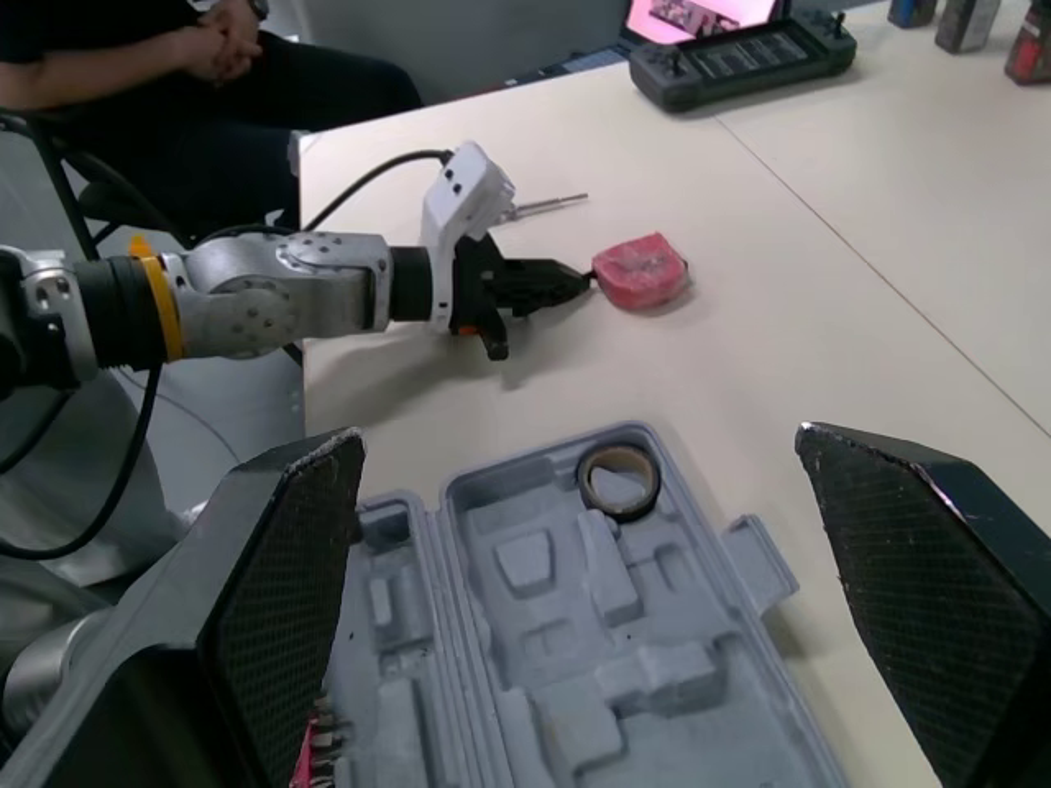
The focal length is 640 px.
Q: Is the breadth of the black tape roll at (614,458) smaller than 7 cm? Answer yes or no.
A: yes
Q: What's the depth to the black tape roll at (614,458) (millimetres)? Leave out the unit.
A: 347
